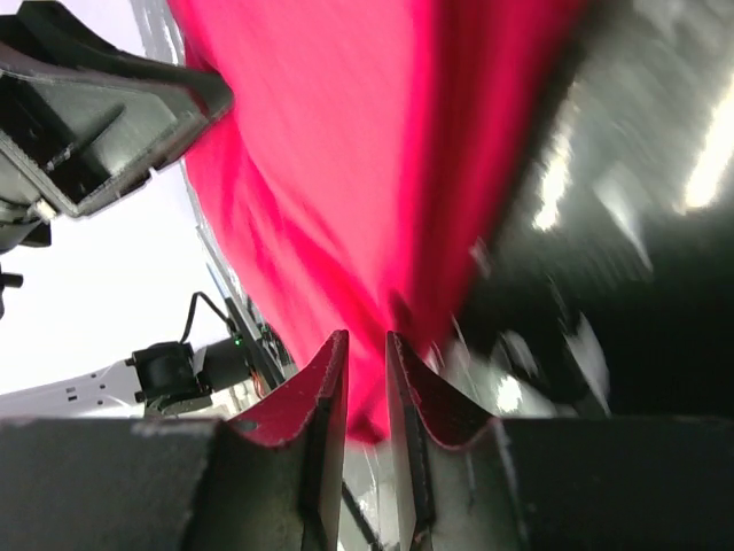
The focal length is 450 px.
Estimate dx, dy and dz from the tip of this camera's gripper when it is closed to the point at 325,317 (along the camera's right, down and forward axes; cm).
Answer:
(-1.8, -0.4, 3.8)

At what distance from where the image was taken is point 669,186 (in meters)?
0.067

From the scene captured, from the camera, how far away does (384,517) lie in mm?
293

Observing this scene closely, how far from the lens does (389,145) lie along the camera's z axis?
0.393 ft

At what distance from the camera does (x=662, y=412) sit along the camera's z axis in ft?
0.266

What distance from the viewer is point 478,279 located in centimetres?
11.7

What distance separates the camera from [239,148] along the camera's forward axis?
0.239 m

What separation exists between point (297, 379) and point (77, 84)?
18.7 cm

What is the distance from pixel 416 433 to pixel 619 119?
0.191ft

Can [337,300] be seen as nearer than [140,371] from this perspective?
Yes

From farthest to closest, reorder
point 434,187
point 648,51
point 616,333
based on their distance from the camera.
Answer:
point 434,187 → point 616,333 → point 648,51

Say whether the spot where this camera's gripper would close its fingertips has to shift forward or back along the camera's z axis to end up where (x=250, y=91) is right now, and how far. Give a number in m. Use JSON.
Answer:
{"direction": "forward", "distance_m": 0.049}

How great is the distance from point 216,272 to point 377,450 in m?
0.548

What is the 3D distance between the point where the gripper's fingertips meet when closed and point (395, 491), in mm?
144

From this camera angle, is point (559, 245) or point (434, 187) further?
point (434, 187)

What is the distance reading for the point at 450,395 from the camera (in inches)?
3.54

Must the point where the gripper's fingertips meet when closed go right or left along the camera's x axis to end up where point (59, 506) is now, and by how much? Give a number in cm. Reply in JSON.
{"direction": "left", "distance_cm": 1.9}

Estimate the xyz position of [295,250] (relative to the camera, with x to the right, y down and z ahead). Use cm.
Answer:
(-3.4, -1.3, 19.8)

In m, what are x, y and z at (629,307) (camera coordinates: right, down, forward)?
(0.046, 0.005, 0.080)

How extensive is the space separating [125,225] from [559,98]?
803mm

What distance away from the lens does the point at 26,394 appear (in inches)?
18.26

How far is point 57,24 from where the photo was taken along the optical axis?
0.759 feet

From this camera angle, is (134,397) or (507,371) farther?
(134,397)

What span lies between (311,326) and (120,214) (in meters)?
0.664

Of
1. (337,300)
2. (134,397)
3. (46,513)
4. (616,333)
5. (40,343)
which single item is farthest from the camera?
(40,343)

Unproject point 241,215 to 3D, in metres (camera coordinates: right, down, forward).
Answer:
(-0.072, -0.036, 0.249)
